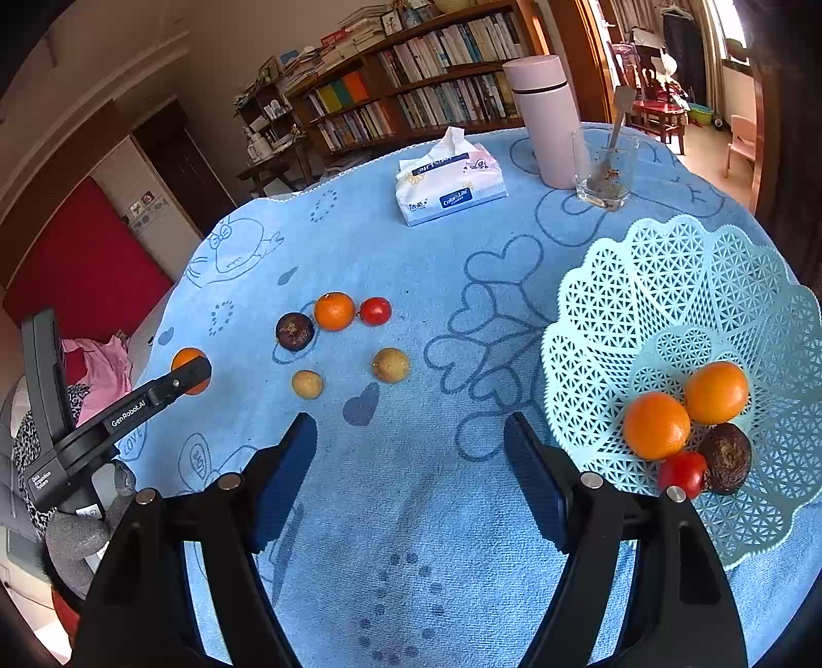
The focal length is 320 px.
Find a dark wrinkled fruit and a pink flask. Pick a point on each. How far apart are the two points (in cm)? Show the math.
Dark wrinkled fruit: at (294, 332), depth ≈ 30.1 cm
Pink flask: at (545, 121), depth ≈ 25.1 cm
Gap in the image plane ≈ 33.9 cm
Depth gap = 30.1 − 25.1 = 5.0 cm
Distance = √(gap in the image plane² + depth gap²) = √(33.9² + 5.0²) = 34.3 cm
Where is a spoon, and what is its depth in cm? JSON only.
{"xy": [605, 170], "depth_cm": 23.3}
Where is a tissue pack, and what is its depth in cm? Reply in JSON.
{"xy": [450, 183], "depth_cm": 32.6}
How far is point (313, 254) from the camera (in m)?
0.415
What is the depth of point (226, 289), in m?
0.444
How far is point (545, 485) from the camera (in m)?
0.075
